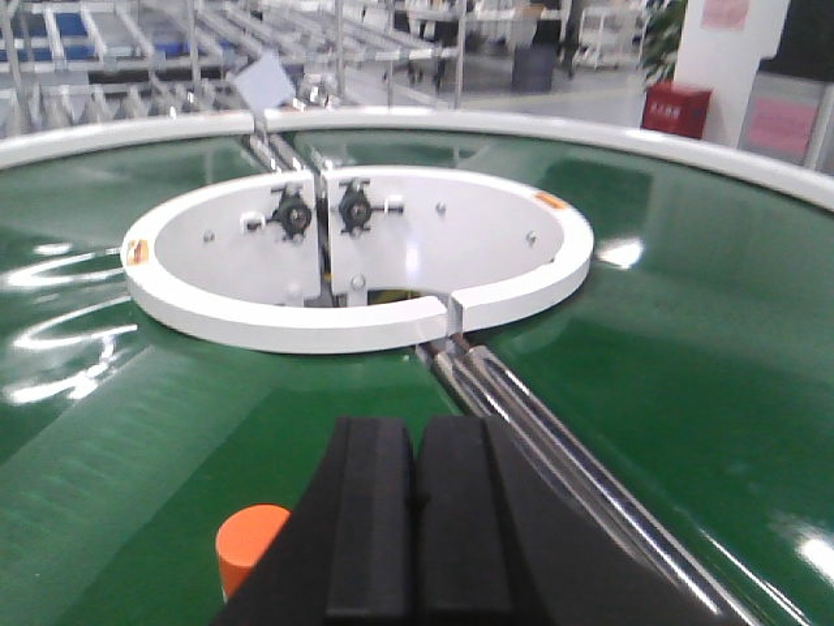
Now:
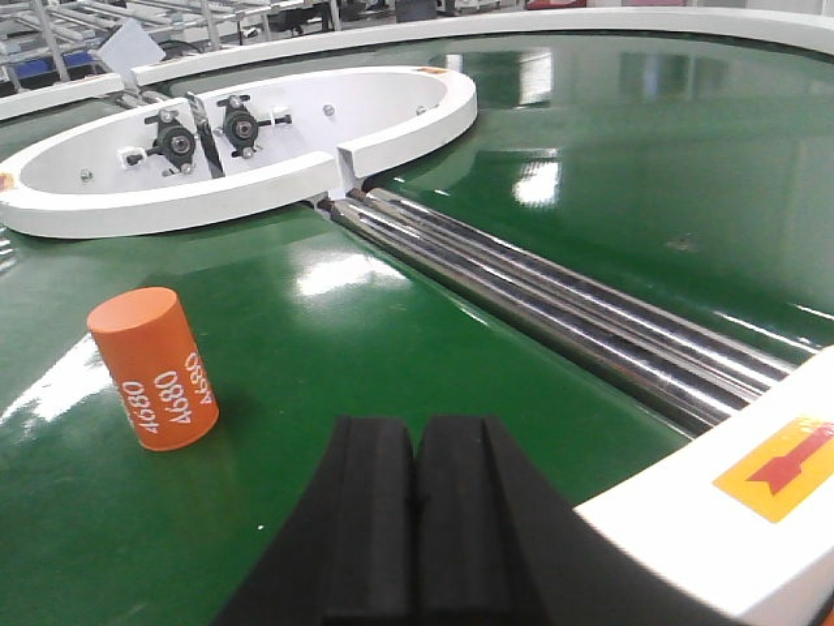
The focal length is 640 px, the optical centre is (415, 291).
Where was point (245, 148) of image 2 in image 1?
[355, 226]
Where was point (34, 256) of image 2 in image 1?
[156, 343]
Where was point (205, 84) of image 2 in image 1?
[328, 142]
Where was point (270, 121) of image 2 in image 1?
[384, 209]
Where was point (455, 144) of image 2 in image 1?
[563, 304]
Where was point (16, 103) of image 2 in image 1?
[155, 130]
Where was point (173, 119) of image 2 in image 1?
[297, 193]
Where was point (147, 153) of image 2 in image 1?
[266, 220]
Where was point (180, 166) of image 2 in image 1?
[293, 235]
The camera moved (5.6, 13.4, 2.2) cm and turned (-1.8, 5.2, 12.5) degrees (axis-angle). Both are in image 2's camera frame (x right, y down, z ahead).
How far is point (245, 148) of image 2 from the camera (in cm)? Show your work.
Same point in image 1: (355, 226)
Lens distortion: small
Corrected for the turn = (355, 226) rotated by (1.8, -5.2, -12.5) degrees = (281, 226)
Parallax in y = 226 - 148 = 78 px
Pixels from centre = 226 - 291 = -65 px
Depth = (focal length * move down - pixels from centre * move ahead) / parallax = (640 * 13.4 - (-65) * 2.2) / 78 = (8576 - (-143)) / 78 = 8719 / 78 = 111.8 cm
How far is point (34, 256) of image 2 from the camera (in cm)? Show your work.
Same point in image 1: (156, 343)
Lens distortion: small
Corrected for the turn = (156, 343) rotated by (1.8, -5.2, -12.5) degrees = (103, 388)
Parallax in y = 388 - 256 = 132 px
Pixels from centre = 388 - 291 = 97 px
Depth = (focal length * move down - pixels from centre * move ahead) / parallax = (640 * 13.4 - 97 * 2.2) / 132 = (8576 - 213.4) / 132 = 8362.6 / 132 = 63.4 cm
